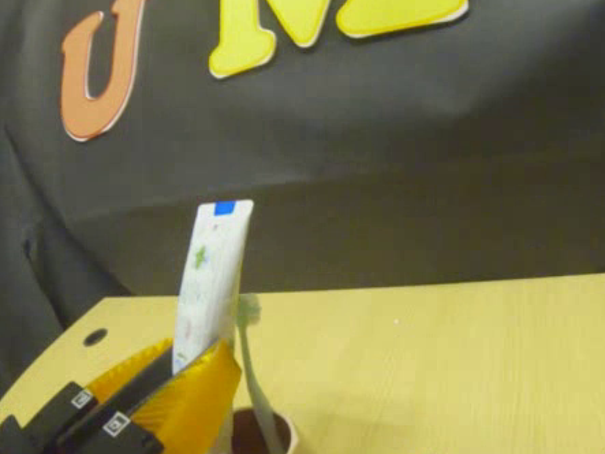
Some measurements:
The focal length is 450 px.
Along the camera's viewing axis, the point at [594, 408] is 26.2 centimeters out.
The distance of the point at [504, 417] from the point at [594, 408] is about 7.7 centimeters.
Measured from the camera, the point at [338, 179] is 53.7 centimeters away.
A straight line from the point at [508, 393] to the point at [265, 105] would be 45.5 centimeters long.
Depth comparison of the point at [265, 105] and the point at [508, 393]: the farther is the point at [265, 105].
The distance separating the point at [338, 179] and the point at [604, 405] is roughly 40.6 centimeters.
The point at [504, 417] lies at roughly 29.6 centimeters from the camera.
